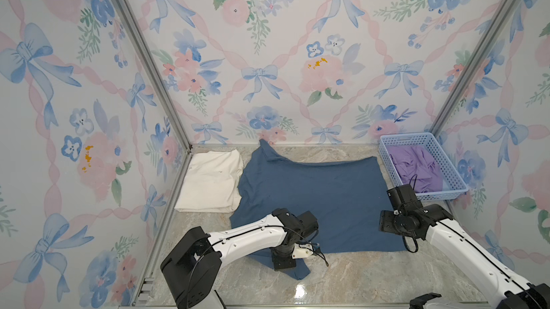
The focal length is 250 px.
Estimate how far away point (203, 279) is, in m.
0.43
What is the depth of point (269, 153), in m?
1.19
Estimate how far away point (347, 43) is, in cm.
90.1
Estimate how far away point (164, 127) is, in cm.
107.6
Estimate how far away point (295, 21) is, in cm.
84.1
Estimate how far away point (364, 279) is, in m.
0.84
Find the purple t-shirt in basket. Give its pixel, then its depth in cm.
(412, 163), 113.1 cm
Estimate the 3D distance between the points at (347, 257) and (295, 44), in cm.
78.6
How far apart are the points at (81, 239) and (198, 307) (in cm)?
36.4
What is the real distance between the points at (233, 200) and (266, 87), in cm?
48.3
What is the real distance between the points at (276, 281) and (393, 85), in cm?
88.0
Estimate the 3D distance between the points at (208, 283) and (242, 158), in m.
0.79
